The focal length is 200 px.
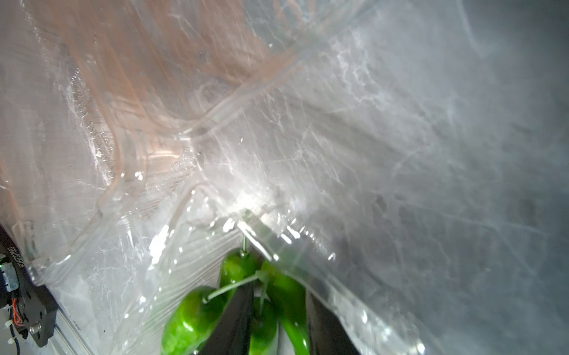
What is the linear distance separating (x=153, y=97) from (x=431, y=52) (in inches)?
6.80

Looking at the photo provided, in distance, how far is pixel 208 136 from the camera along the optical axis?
5.27 inches

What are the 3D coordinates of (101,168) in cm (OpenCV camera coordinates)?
(-16.4, -0.4, 18.5)

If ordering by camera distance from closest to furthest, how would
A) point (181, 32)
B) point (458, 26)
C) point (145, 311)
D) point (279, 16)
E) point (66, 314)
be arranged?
1. point (458, 26)
2. point (279, 16)
3. point (181, 32)
4. point (145, 311)
5. point (66, 314)

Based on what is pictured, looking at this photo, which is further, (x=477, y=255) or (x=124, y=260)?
(x=124, y=260)

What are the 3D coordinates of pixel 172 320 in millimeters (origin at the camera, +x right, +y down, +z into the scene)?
(-59, 76, 111)

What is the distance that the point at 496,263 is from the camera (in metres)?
0.082

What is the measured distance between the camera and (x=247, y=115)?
12.1 cm

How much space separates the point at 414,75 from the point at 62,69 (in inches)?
11.76

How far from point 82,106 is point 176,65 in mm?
125

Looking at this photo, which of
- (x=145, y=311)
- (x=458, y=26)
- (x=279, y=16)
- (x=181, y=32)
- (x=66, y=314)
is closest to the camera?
(x=458, y=26)

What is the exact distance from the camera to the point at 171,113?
145 millimetres

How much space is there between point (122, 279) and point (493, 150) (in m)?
0.276

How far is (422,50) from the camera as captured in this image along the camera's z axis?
0.281ft

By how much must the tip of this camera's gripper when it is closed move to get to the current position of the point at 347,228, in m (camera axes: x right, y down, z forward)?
(0.035, -0.024, 0.009)

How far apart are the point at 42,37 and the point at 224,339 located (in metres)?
0.323

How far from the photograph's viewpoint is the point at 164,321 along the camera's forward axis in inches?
6.62

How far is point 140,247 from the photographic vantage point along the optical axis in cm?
17.3

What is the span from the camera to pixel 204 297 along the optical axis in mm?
109

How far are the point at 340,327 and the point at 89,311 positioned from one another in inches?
11.25

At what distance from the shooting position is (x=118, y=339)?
19.8 centimetres

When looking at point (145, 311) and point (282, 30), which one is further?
point (145, 311)

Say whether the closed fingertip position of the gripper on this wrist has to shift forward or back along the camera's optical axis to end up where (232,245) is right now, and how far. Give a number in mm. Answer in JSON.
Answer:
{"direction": "forward", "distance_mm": 39}

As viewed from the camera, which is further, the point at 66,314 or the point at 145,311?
the point at 66,314

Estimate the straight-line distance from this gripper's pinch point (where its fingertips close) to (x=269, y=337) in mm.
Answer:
27

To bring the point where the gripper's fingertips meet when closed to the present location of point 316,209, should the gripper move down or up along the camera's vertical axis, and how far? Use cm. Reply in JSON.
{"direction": "up", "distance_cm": 3.2}

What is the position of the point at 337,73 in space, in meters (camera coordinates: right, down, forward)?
(0.030, -0.047, 0.099)
